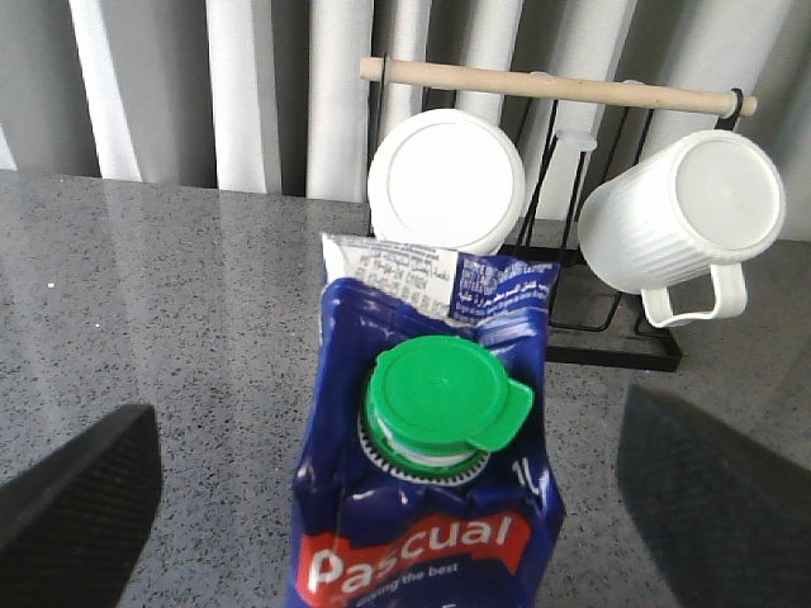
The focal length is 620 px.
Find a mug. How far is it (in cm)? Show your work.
Position in the image: (697, 209)
Edges: (648, 159), (738, 313)
Size in the image = √((738 - 648)² + (313 - 159)²) = 178 px
Actual size ≈ 9.7 cm
Distance from the camera = focal length × actual size / size in the image = 620 × 9.7 / 178 = 33.8 cm
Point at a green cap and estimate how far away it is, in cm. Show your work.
Position in the image: (446, 404)
Edges: (376, 364), (503, 446)
Size in the image = √((503 - 376)² + (446 - 364)²) = 151 px
Actual size ≈ 3.3 cm
Distance from the camera = focal length × actual size / size in the image = 620 × 3.3 / 151 = 13.5 cm
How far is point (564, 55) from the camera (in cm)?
49.4
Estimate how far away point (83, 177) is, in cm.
56.5
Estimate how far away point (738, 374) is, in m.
0.442
